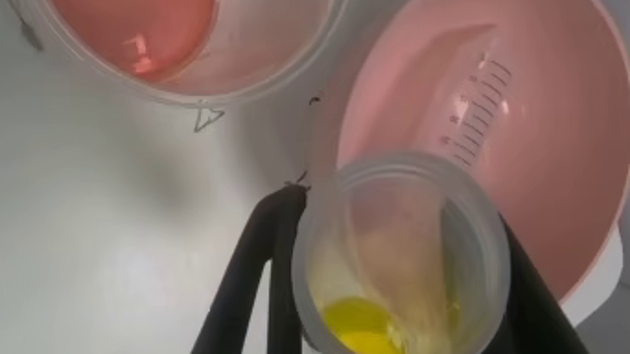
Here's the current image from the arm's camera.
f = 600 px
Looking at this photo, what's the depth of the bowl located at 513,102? That's 0.288 metres.
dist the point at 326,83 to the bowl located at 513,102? Estimated: 0.091 metres.
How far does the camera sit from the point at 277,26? About 0.260 metres from the camera.
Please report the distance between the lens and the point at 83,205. Roughly 0.234 metres.
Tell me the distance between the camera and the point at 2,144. That's 0.219 metres.
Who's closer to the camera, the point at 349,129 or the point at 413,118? The point at 349,129, by the look of it.
